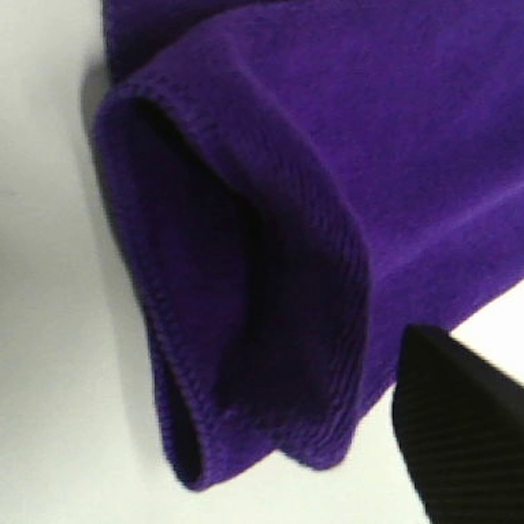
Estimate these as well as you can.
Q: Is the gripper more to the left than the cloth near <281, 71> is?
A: yes
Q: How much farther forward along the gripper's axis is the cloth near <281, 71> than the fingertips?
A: 3.6cm
